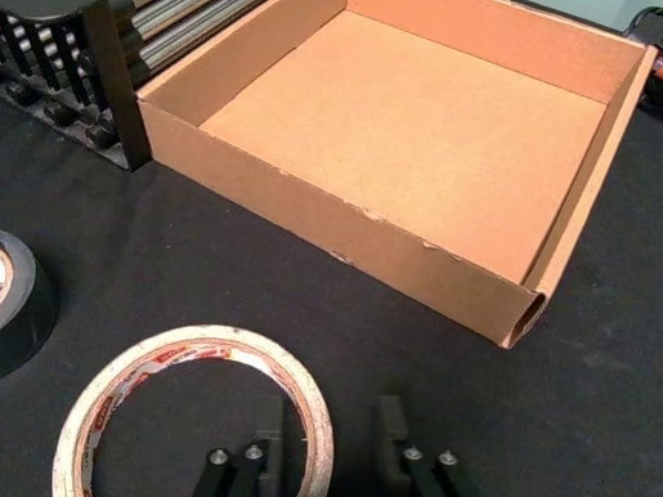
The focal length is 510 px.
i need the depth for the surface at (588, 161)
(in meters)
0.253 m.
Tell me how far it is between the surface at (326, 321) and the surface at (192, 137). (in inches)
4.1 in.
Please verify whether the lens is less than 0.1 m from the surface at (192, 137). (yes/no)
No.
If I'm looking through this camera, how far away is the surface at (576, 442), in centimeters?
18.6 cm.
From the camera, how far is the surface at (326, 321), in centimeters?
21.1 cm.
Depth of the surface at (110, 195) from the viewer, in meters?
0.248 m.
